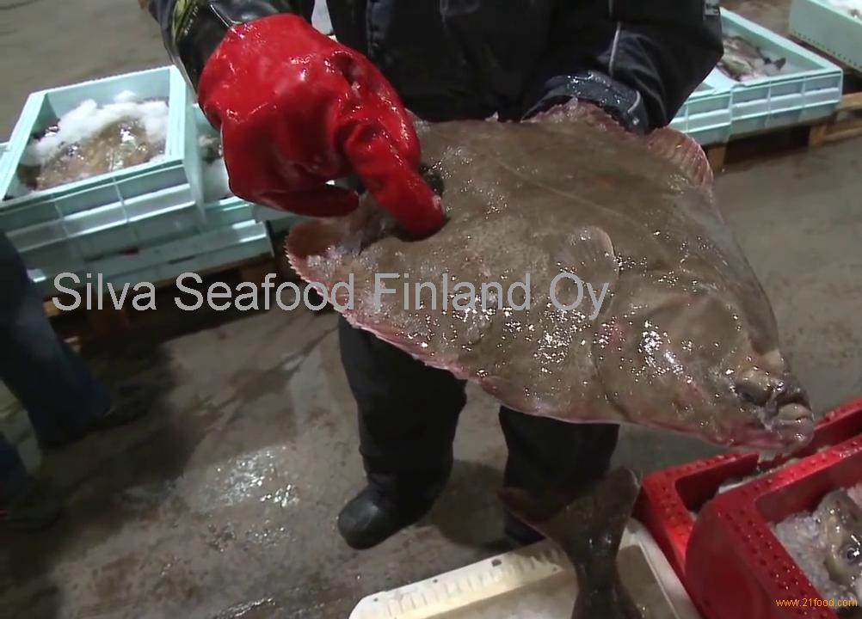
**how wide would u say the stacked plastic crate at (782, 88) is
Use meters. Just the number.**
0.40

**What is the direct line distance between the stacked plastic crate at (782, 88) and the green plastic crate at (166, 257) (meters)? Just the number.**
1.72

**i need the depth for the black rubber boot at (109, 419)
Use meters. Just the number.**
2.38

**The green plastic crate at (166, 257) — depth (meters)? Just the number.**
2.51

